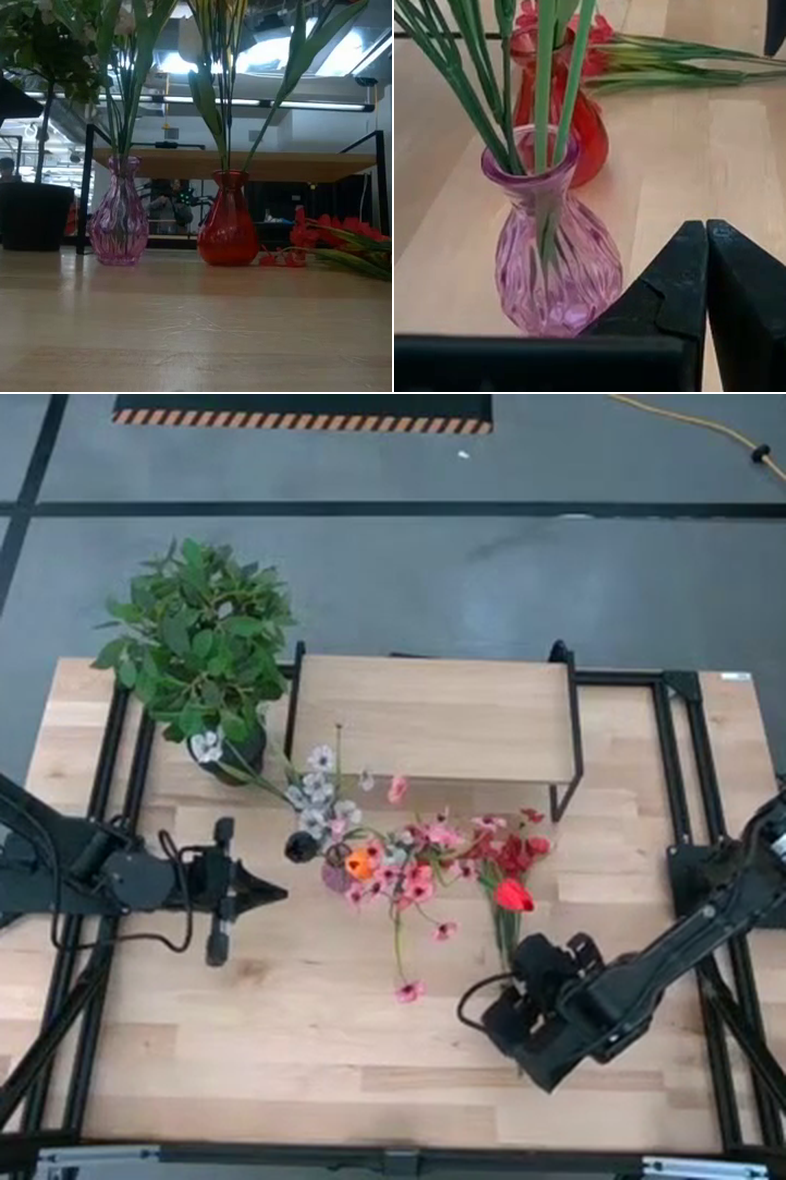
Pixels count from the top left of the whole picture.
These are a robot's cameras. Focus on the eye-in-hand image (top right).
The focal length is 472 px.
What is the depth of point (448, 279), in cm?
27.5
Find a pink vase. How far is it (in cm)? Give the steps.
Location: (550, 243)
Edge pixels: (497, 247), (607, 232)
Span in pixels = sqrt((607 - 497)^2 + (247 - 232)^2) = 111 px
Actual span ≈ 5.1 cm
Depth = focal length * actual span / span in pixels = 472 * 5.1 / 111 = 21.7 cm
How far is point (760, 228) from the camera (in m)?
0.30
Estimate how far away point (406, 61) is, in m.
0.48
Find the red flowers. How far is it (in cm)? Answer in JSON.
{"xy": [762, 60], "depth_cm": 45.4}
